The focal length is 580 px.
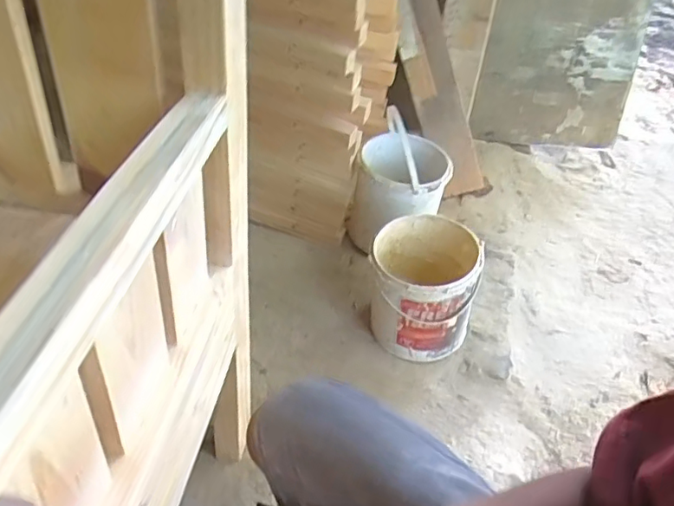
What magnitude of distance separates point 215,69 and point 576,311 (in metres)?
0.94

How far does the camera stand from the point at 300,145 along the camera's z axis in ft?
3.64

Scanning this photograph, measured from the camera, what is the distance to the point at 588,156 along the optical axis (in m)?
1.51

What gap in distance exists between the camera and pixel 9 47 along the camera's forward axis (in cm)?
48.6

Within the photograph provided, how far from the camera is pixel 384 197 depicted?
3.600 ft

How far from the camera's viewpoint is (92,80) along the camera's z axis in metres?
0.50

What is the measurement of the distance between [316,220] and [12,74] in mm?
814

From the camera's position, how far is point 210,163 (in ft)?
1.67

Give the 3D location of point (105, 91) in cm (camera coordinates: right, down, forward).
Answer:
(-20.2, -14.1, 50.4)

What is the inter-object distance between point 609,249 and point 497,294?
385 millimetres

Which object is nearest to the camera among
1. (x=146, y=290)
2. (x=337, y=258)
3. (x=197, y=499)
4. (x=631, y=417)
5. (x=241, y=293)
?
(x=631, y=417)

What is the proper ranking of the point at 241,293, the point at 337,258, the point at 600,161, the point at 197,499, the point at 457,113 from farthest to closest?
1. the point at 600,161
2. the point at 457,113
3. the point at 337,258
4. the point at 197,499
5. the point at 241,293

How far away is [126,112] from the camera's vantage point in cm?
51.1

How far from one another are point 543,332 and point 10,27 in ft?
3.17

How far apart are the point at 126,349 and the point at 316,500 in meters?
0.23

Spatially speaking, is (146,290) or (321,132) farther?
(321,132)

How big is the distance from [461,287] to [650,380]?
1.608ft

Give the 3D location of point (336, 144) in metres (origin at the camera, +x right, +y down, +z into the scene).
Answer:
(-0.001, -0.202, 1.069)

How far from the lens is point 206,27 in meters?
0.45

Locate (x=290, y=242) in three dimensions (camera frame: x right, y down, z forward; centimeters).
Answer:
(-9.4, -2.2, 116.6)

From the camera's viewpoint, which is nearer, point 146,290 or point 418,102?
point 146,290

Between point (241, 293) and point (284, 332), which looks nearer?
point (241, 293)

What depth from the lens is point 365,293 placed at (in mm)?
1130
